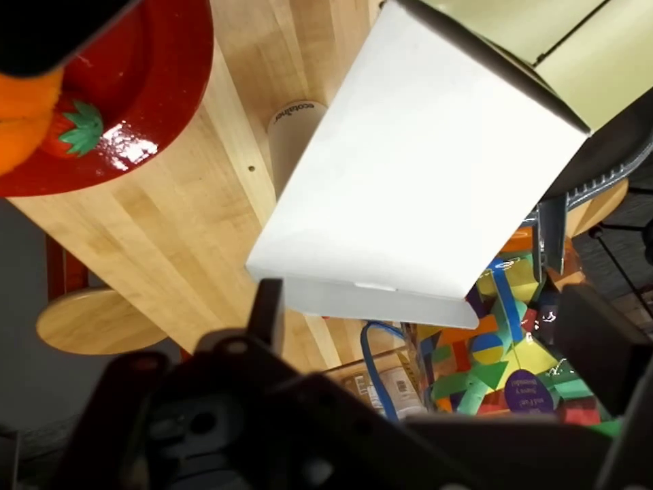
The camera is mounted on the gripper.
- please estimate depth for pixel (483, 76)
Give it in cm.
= 19.8
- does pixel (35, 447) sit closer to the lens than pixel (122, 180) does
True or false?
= False
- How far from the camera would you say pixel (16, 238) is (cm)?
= 168.4
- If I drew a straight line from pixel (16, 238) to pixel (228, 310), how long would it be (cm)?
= 138.2
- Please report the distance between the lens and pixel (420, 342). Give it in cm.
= 66.0
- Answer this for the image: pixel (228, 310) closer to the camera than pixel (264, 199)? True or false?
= False
